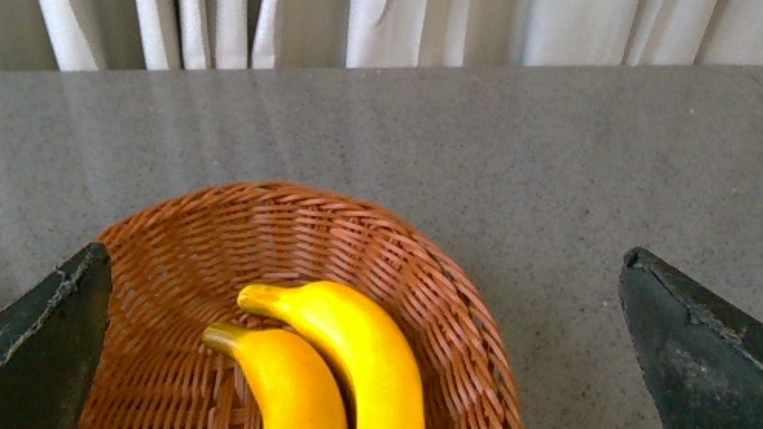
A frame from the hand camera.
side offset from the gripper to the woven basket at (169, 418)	82 millimeters left
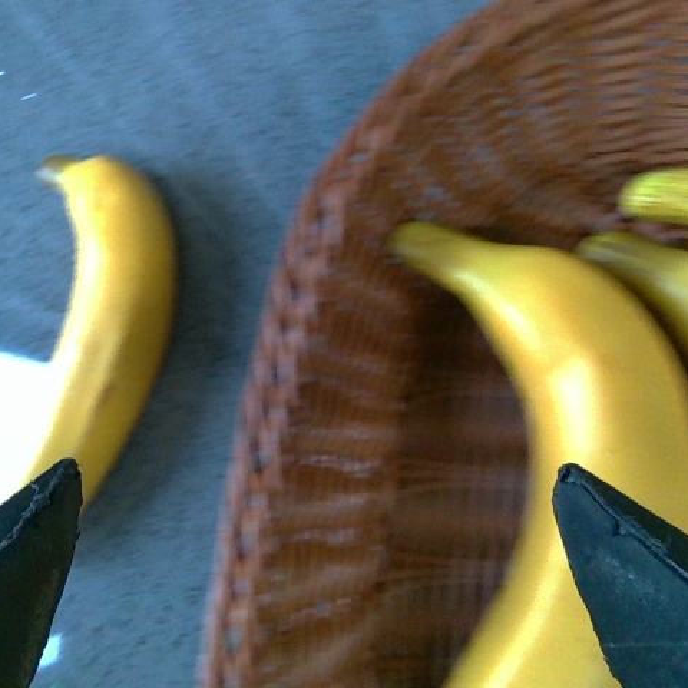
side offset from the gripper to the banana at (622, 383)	86 millimeters right
